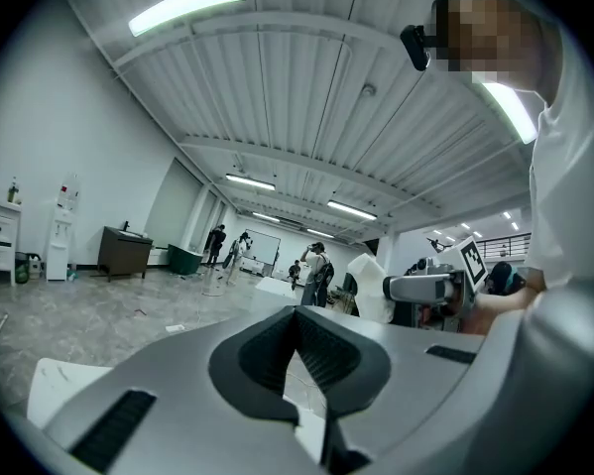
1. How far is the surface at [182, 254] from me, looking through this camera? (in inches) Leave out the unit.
123.2
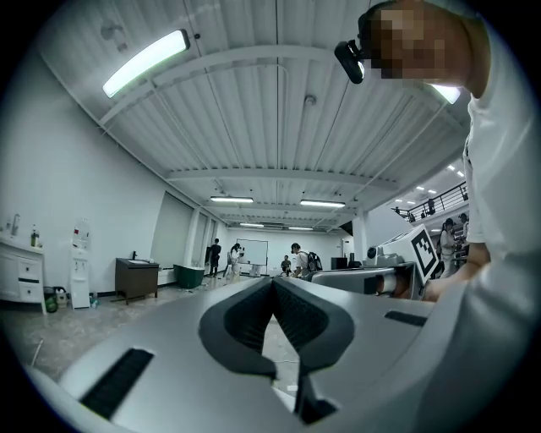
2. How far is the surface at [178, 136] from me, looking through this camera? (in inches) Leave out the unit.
67.0
